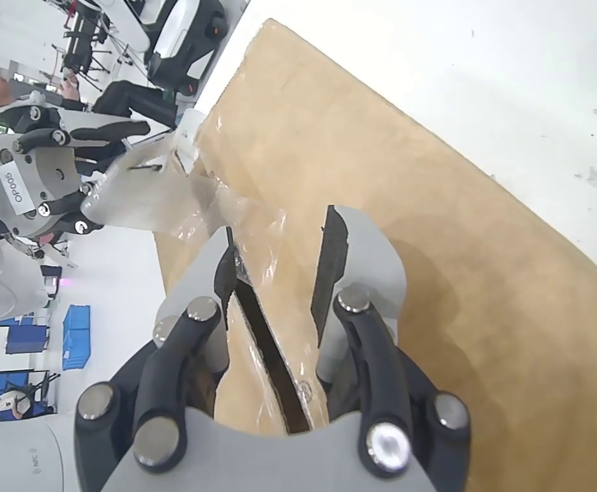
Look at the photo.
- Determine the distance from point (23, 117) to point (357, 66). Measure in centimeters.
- About 33.6 centimetres
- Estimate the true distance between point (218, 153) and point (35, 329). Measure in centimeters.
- About 531.4 centimetres
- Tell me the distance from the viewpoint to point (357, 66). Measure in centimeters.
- About 36.0 centimetres
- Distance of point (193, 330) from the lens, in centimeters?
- About 8.0 centimetres
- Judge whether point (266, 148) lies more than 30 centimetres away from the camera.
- No
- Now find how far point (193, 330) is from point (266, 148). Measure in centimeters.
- About 13.6 centimetres
